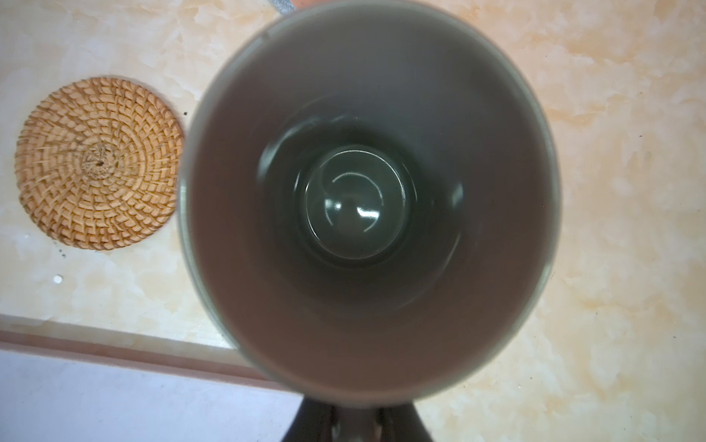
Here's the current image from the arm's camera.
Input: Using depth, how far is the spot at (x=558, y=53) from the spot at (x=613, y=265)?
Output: approx. 154mm
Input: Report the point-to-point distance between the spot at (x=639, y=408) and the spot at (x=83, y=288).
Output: approx. 400mm
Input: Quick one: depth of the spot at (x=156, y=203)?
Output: approx. 169mm
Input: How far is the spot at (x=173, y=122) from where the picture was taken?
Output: approx. 169mm
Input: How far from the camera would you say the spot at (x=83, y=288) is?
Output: approx. 173mm
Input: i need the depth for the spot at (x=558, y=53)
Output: approx. 183mm
